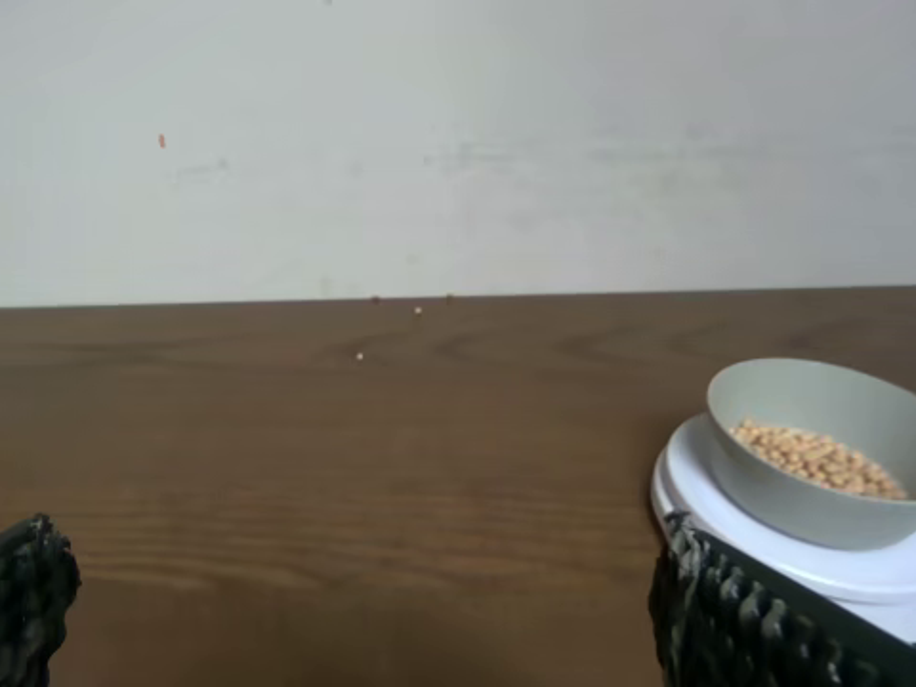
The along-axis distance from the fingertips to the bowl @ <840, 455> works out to 0.22 m.
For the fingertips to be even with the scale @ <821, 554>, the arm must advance 0.16 m.
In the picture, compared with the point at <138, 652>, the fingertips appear higher.
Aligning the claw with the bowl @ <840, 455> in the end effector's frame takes 0.27 m to the right and 0.14 m down.
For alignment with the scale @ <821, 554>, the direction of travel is right.
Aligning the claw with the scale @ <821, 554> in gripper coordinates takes 0.22 m to the right and 0.15 m down.
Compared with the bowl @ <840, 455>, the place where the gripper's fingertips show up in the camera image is lower.
